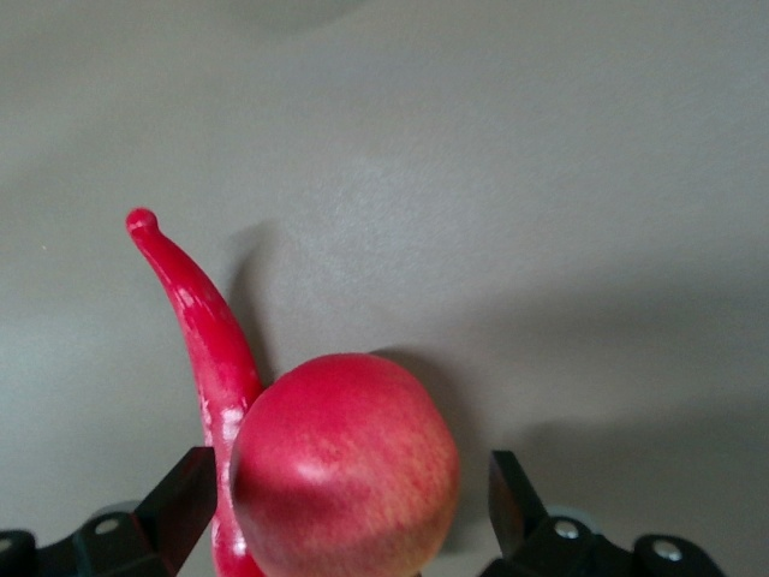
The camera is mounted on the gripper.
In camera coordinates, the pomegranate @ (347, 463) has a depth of 12.7 centimeters.
